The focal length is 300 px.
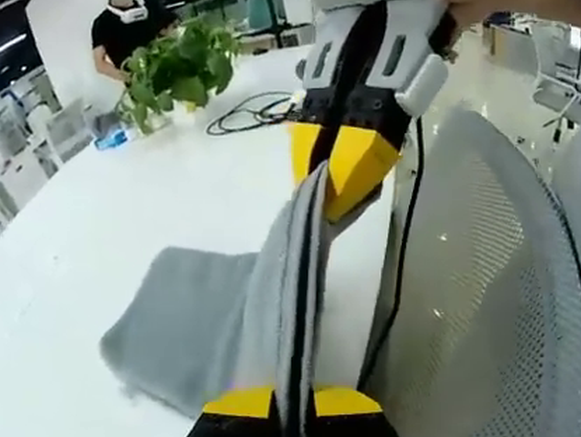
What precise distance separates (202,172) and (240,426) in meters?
0.539

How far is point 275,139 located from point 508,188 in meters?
0.489

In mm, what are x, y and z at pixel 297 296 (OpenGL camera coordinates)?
(3, -31, -116)

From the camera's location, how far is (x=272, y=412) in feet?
0.270

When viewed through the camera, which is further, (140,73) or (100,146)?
(100,146)

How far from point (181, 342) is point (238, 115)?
63.2 centimetres

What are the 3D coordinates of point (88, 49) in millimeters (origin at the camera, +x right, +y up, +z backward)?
(-2104, 1825, -2192)

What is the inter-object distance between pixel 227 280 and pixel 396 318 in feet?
0.654

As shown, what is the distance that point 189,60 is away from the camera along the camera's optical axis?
642 mm

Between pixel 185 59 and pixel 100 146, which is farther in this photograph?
pixel 100 146

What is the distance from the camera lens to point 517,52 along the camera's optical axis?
3.550 metres

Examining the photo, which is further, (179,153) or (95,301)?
(179,153)

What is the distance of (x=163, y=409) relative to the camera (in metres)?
0.233

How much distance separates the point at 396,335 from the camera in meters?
0.252

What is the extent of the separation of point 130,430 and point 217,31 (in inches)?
34.35

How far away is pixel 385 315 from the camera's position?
27.5 centimetres

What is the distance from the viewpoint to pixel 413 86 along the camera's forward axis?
117 millimetres

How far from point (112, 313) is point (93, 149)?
2.997 feet

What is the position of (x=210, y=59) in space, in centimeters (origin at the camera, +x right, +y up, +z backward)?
(-20.3, 40.5, -65.7)

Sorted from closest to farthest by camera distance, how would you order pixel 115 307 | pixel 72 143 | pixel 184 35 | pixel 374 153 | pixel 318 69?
1. pixel 374 153
2. pixel 318 69
3. pixel 115 307
4. pixel 184 35
5. pixel 72 143

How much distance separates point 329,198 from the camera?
0.457ft

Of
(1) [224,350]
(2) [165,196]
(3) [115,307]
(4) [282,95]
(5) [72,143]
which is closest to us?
(1) [224,350]

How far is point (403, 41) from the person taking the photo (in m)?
0.121
